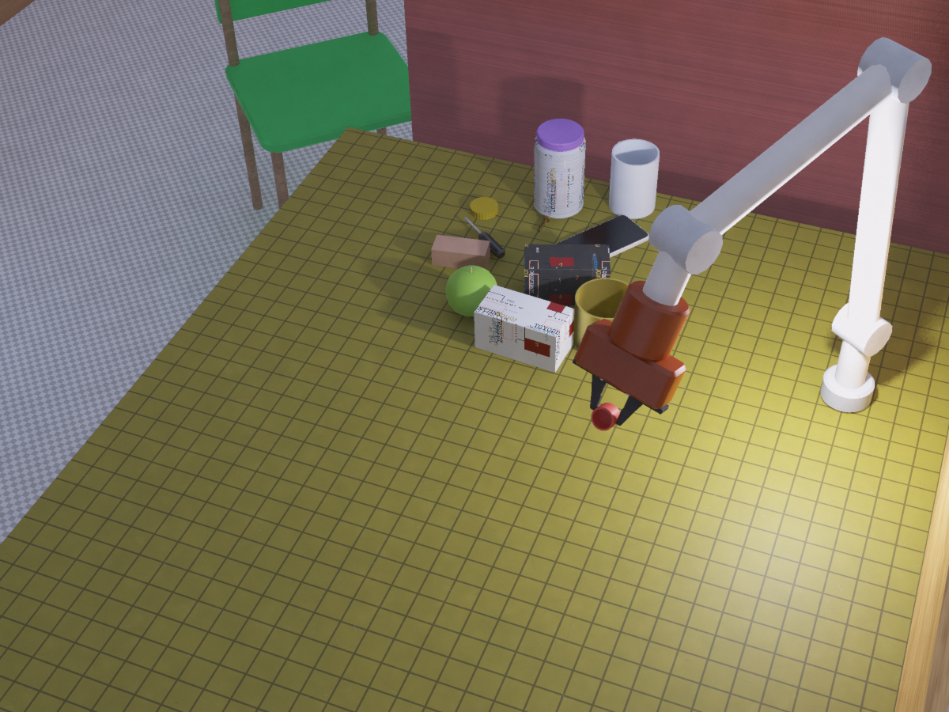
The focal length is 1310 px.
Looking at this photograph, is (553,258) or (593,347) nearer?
(593,347)

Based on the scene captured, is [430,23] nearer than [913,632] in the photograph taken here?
No

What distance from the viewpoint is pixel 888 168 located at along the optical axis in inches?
60.14

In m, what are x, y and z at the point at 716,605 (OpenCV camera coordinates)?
(0.294, 0.303, 1.593)

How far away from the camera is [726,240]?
2.107 m

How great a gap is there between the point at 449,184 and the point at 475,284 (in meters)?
0.353

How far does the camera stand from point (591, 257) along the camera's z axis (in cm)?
197.1

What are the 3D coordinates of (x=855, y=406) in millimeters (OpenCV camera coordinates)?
(525, 69, 1811)

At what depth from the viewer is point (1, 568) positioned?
165.8 cm

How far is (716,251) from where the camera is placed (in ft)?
4.557

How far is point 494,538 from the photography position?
1.676 meters

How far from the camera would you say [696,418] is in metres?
1.822

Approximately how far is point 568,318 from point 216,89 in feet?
8.561

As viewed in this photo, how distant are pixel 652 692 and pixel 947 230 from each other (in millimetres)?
1246

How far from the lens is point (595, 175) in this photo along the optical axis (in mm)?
2593

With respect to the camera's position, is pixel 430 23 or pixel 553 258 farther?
pixel 430 23

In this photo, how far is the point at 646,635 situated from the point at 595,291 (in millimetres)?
568
